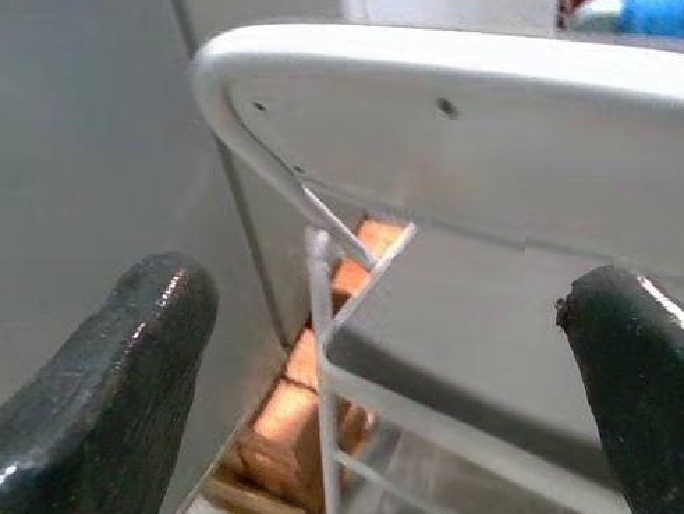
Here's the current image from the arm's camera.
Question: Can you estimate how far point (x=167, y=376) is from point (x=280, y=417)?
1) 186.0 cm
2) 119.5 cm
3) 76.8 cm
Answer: 3

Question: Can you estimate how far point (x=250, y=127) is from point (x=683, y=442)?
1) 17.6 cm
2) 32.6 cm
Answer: 2

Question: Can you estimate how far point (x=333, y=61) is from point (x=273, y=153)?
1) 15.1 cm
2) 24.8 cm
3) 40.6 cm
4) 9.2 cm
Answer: 1

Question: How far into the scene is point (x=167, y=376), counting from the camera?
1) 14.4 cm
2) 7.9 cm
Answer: 2

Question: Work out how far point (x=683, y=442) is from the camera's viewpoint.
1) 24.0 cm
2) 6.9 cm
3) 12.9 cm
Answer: 2

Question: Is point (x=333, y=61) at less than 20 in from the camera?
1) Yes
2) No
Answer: 1

